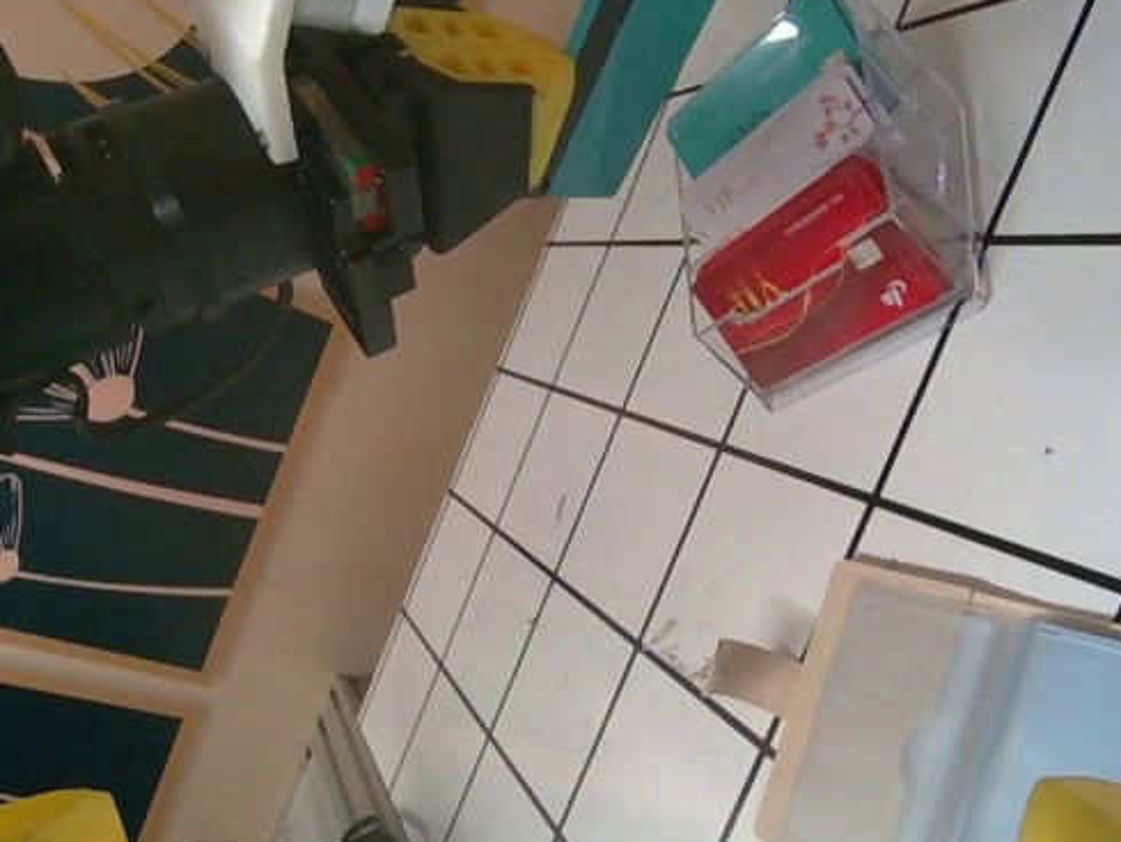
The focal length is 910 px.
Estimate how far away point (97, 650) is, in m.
0.702
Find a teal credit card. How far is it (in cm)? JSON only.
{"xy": [645, 17], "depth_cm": 28.3}
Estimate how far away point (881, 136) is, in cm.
31.2
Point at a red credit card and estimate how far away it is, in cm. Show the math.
Pixel: (746, 283)
Edge pixels: (713, 318), (886, 194)
Size in the image = √((886 - 713)² + (318 - 194)²) = 213 px
Actual size ≈ 8.4 cm
Distance from the camera = focal length · actual size / size in the image = 910 · 8.4 / 213 = 35.9 cm
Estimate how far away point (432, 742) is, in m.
0.585
